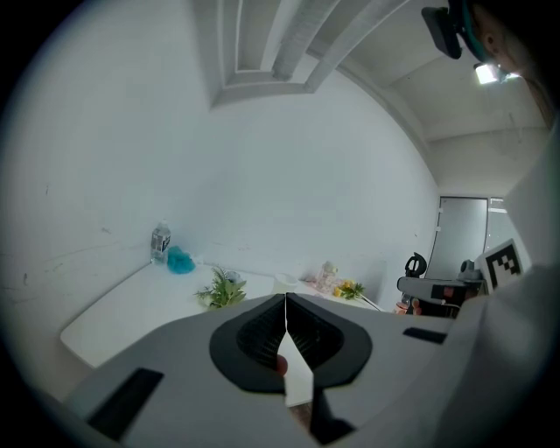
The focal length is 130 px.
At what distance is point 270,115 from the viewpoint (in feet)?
2.055

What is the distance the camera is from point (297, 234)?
29.81 inches

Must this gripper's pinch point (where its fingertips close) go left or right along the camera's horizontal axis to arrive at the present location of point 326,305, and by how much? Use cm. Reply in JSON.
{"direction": "right", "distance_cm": 2.3}

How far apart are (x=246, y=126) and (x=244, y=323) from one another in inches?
32.29

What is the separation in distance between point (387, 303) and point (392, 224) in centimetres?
100.3

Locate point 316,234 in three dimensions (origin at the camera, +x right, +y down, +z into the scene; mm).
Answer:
(208, 48, 792)

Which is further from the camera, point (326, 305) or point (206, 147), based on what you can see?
point (206, 147)

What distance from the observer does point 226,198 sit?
0.624 meters

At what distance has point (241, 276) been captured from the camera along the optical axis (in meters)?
0.634

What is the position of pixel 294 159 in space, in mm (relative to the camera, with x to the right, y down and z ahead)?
(69, -376, 698)

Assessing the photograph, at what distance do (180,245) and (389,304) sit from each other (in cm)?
217.1

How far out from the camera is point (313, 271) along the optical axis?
0.822 meters

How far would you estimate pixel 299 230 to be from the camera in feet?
2.484

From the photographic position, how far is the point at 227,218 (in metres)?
0.639

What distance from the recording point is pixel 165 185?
1.635 ft

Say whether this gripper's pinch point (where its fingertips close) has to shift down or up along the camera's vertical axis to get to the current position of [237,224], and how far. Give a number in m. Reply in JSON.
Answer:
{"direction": "up", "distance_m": 0.063}

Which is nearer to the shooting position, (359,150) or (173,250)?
(173,250)

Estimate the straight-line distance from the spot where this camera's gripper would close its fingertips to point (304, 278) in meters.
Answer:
0.764

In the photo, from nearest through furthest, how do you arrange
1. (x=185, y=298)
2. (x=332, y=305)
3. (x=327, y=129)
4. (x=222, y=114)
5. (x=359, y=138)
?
(x=332, y=305)
(x=185, y=298)
(x=222, y=114)
(x=327, y=129)
(x=359, y=138)

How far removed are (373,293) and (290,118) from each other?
1.615 m

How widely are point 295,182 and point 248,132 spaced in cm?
37.4

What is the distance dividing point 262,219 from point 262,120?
0.560 meters

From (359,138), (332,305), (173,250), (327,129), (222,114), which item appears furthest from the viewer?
(359,138)

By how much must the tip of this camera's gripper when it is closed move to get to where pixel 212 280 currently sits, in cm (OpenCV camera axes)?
(-31.0, 18.1, 40.0)

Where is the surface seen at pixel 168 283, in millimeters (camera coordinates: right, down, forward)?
(-413, 210, 370)

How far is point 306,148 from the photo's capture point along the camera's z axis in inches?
27.88
